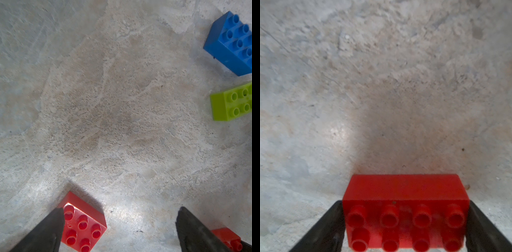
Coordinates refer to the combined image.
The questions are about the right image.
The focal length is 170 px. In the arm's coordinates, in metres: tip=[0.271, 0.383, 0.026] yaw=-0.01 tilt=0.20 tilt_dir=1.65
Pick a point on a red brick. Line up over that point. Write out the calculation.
Red brick: at (403, 212)
Where the gripper would land: (403, 206)
Error right in the image ≈ 0.001 m
Error up in the image ≈ 0.007 m (as if seen from straight overhead; perspective puts the point's pixel below the landing spot)
Image right, in the arm's axes = (cos(yaw), sin(yaw)) = (cos(-0.01), sin(-0.01)) = (1.000, -0.010)
Image up, in the arm's axes = (-sin(yaw), cos(yaw)) = (0.010, 1.000)
Move = error right × image right + error up × image up = 0.001 × (1.000, -0.010) + 0.007 × (0.010, 1.000) = (0.001, 0.007) m
New position = tip + move = (0.271, 0.383) + (0.001, 0.007) = (0.272, 0.390) m
Distance to move = √(0.001² + 0.007²) = 0.007 m
Lined up before moving (within 0.02 m)? 0.007 < 0.02, so yes
